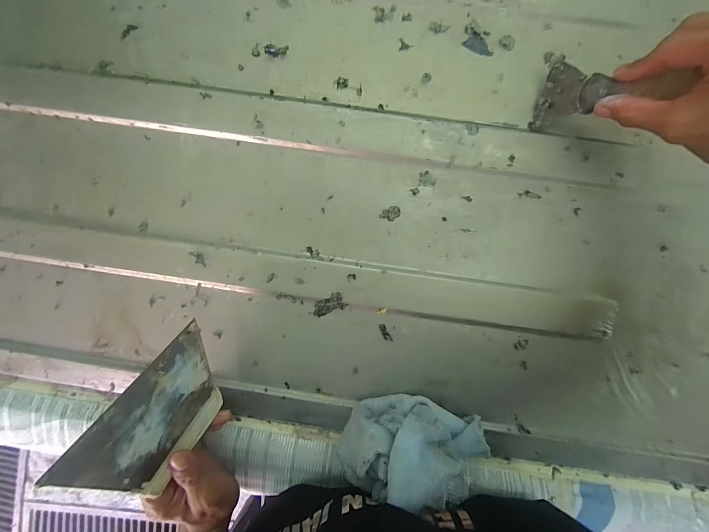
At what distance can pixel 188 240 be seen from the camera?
340 millimetres

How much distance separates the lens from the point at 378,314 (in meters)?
0.341

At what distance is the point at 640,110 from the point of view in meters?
0.253

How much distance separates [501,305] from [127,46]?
18.34 inches

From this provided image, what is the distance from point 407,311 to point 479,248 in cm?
9.8

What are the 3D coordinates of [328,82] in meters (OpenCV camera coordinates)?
(-0.026, -0.184, 0.322)

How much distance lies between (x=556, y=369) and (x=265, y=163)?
1.235ft

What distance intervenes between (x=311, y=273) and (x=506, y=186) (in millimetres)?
217

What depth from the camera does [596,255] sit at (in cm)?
33.3

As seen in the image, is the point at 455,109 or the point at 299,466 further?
the point at 299,466

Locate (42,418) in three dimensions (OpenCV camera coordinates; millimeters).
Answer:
(-367, 179, 379)

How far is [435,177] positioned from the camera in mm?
326

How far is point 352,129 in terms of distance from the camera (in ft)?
1.051

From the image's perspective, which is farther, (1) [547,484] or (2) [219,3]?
(1) [547,484]

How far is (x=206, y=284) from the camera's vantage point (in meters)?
0.345

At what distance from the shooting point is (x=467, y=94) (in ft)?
1.056

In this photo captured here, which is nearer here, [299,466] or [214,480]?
[214,480]

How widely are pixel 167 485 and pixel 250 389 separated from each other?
10.5cm

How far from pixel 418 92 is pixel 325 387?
0.326 m

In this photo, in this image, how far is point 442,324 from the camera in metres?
0.343

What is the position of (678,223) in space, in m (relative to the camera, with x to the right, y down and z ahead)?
(0.327, -0.043, 0.325)
